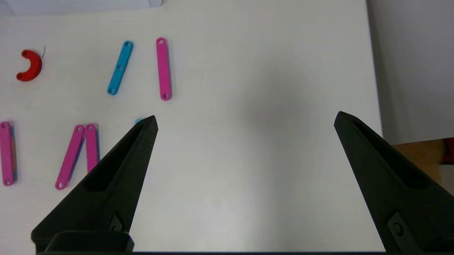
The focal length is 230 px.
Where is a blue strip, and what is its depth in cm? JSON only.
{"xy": [128, 45], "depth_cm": 47.5}
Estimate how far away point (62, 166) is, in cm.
44.3
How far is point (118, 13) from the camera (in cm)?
49.0
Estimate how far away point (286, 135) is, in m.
0.43
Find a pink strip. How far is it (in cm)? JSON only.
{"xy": [161, 43], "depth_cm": 46.6}
